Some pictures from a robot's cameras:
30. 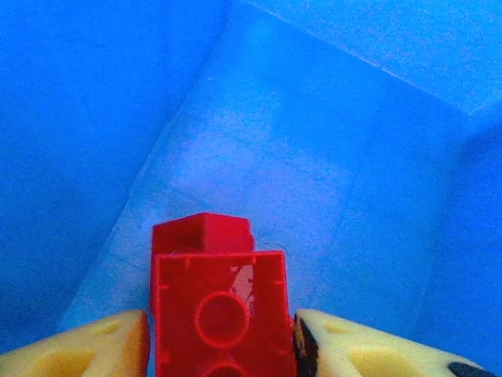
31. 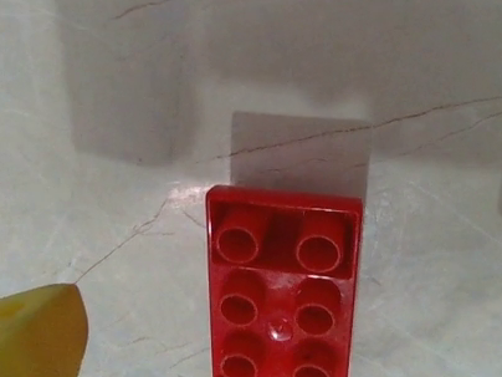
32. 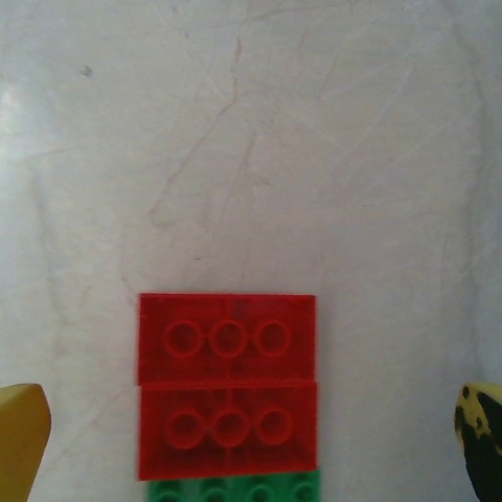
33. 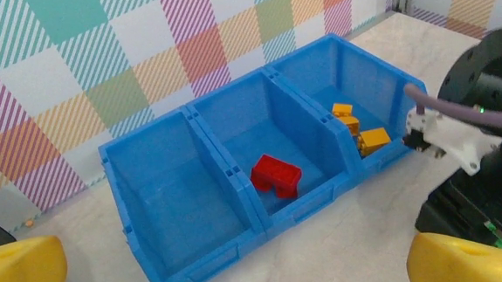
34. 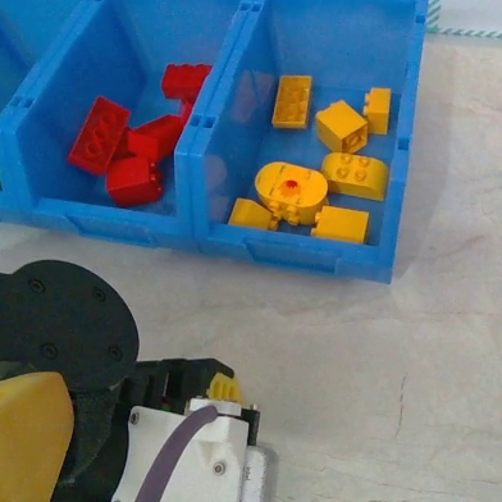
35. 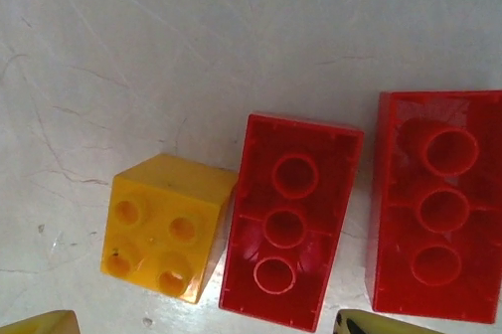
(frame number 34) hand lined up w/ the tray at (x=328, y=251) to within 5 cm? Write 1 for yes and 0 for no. 0
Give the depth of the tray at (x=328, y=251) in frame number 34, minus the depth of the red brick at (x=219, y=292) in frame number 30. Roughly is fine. 29 cm
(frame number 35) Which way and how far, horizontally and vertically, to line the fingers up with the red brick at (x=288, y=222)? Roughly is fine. right: 3 cm / up: 1 cm
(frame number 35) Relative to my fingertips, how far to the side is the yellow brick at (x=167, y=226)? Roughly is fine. left: 1 cm
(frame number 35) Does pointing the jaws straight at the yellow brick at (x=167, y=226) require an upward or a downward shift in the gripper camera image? up
